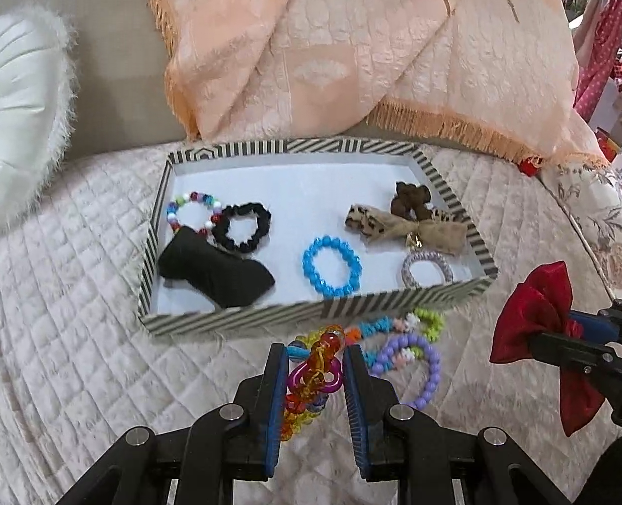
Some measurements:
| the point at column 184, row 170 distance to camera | 35.9 centimetres |
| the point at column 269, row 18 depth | 31.9 centimetres |
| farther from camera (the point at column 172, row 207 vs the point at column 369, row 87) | the point at column 369, row 87 |
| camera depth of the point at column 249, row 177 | 36.6 centimetres |
